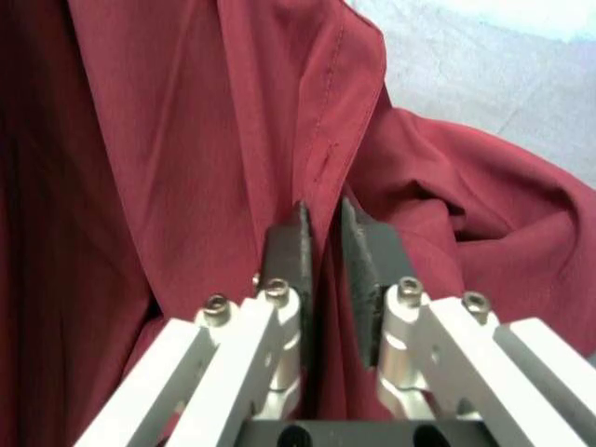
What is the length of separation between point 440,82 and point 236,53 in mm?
295

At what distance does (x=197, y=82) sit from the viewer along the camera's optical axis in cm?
14.7

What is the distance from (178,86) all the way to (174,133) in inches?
0.68

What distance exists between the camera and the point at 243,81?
12.9cm

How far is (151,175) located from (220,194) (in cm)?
3.4

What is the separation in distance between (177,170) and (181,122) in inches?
0.71

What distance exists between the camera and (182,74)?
0.477 feet

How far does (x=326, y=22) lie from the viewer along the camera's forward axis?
0.140 meters

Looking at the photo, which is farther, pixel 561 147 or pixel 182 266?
pixel 561 147

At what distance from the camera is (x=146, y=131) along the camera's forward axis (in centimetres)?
14.5

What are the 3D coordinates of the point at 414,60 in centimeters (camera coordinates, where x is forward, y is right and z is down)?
(37.1, 14.8, -15.3)

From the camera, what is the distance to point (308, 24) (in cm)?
14.0

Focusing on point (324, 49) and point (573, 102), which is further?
point (573, 102)

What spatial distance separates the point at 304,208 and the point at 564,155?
0.280m

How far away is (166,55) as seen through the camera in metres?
0.142

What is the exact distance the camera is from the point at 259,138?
13.1cm

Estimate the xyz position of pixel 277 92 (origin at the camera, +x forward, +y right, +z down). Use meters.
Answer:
(0.137, -0.008, -0.045)

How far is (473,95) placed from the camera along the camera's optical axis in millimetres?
325

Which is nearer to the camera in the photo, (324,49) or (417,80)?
(324,49)

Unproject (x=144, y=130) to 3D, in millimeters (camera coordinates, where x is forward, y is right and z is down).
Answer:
(145, -72, -34)
